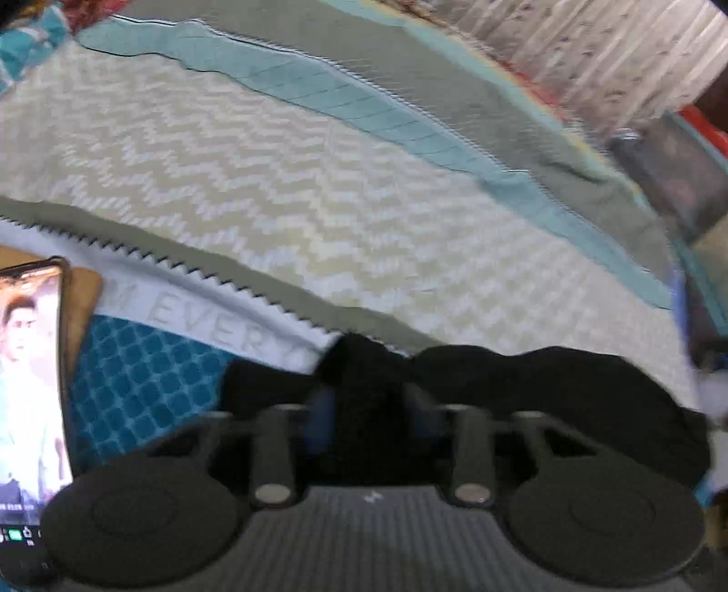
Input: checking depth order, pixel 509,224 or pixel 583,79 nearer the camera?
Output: Pixel 509,224, I think.
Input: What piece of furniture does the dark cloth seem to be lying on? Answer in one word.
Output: Bed
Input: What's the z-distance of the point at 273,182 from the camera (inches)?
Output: That's 9.3 inches.
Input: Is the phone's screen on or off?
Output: It is on
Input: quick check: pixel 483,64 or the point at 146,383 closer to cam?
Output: I'd say the point at 146,383.
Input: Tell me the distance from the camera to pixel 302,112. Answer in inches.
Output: Pixel 302,112 sits about 13.0 inches away.
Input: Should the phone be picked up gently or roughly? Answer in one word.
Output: Gently
